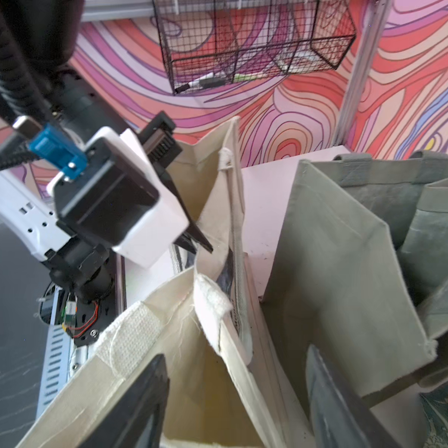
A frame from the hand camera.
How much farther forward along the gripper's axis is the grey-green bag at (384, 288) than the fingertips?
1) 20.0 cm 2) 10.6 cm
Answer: 2)
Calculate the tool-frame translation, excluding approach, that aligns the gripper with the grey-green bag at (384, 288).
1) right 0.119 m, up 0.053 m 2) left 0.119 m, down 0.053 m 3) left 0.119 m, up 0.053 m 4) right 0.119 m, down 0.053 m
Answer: 4)
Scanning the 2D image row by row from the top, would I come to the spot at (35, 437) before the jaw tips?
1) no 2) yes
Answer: 1)
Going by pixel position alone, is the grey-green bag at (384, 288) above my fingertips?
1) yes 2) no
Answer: 1)
